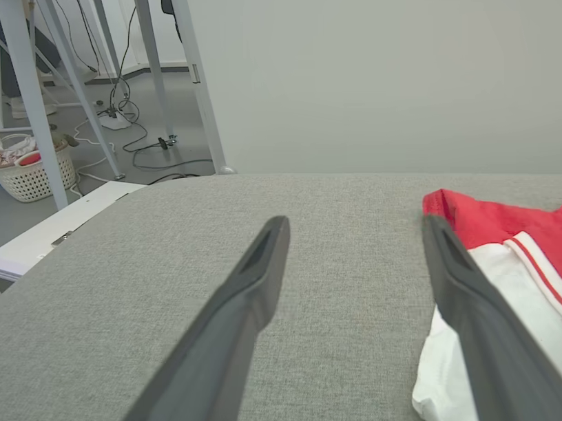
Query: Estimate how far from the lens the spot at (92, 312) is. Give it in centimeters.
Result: Approximately 28.5 centimeters.
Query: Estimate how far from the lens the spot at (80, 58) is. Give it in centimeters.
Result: Approximately 229.5 centimeters.
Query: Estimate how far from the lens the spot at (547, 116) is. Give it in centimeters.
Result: Approximately 49.9 centimeters.
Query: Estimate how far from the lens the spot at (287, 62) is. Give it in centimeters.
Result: Approximately 59.0 centimeters.
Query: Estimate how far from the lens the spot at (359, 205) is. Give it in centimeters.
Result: Approximately 34.8 centimeters.
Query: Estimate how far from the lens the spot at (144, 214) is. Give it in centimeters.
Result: Approximately 40.9 centimeters.
